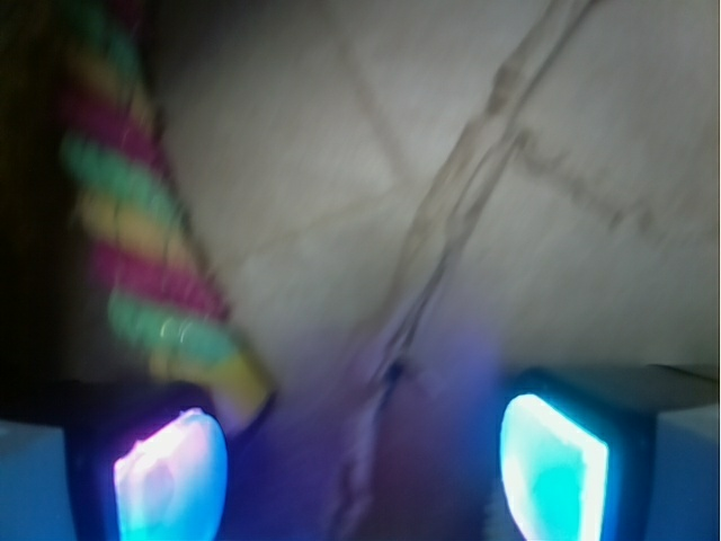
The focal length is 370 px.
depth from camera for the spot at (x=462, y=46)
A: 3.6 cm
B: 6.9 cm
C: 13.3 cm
B
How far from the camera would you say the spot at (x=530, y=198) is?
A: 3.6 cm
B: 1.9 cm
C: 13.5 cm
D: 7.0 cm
D
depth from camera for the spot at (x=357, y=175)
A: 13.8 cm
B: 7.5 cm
B
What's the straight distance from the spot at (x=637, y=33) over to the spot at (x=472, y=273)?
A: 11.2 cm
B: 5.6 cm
B
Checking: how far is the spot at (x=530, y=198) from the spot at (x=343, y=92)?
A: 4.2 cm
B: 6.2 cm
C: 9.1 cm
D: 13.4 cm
A
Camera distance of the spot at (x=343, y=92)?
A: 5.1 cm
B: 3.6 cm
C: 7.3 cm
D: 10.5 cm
C
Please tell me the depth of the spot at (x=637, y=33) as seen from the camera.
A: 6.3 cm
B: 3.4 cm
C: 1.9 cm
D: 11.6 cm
A
